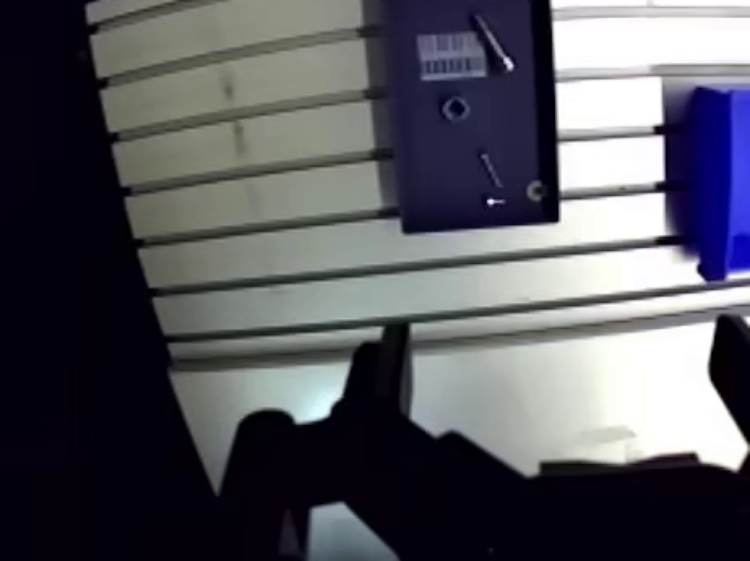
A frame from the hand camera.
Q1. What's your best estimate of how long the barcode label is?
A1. 52 mm.

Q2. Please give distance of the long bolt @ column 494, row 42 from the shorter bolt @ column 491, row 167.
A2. approx 100 mm

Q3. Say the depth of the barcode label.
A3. Its depth is about 460 mm.

